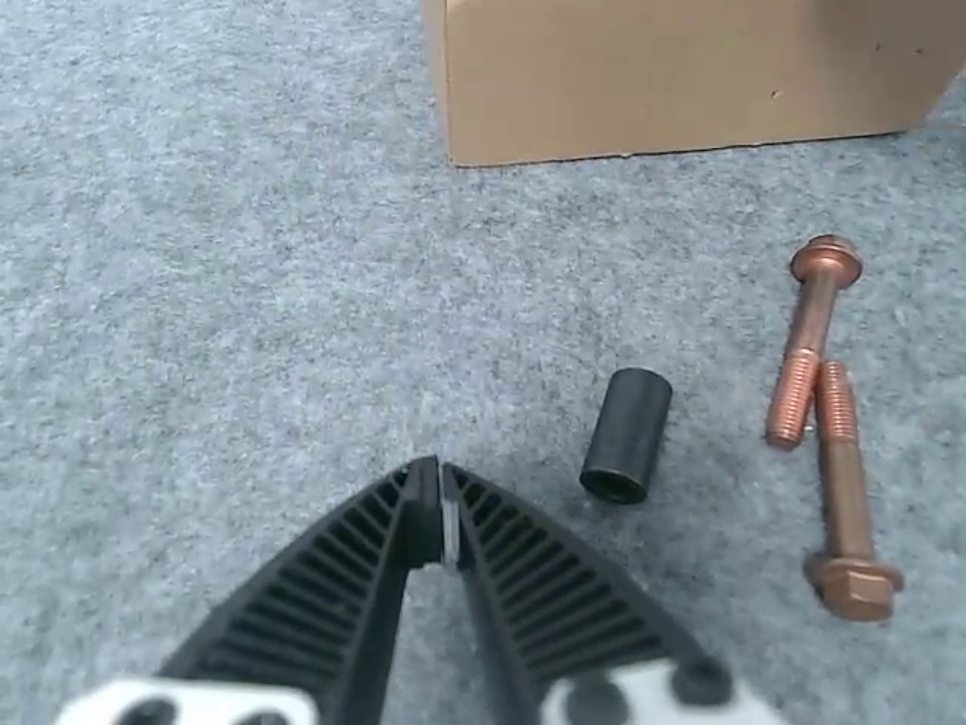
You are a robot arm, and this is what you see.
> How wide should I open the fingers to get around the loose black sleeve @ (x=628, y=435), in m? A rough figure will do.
It's about 0.02 m across.
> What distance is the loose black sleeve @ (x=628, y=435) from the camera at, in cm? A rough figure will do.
18 cm.
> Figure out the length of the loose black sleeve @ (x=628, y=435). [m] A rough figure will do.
around 0.04 m
